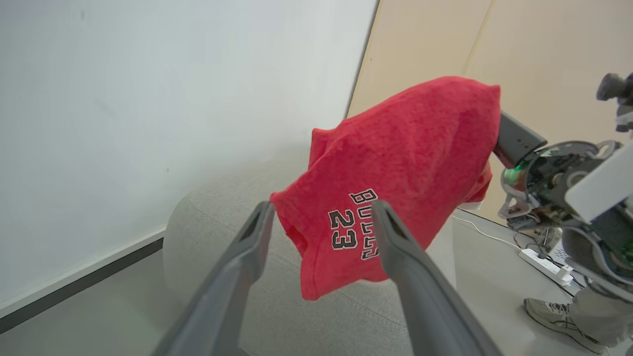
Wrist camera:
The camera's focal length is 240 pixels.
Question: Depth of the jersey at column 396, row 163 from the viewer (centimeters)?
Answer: ~18.5 centimeters

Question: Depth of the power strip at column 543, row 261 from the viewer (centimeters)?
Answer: ~103.6 centimeters

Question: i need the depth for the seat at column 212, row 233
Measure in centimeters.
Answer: ~41.7 centimeters

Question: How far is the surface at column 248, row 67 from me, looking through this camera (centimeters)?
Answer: ~75.3 centimeters

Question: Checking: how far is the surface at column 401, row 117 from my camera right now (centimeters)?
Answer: ~18.5 centimeters

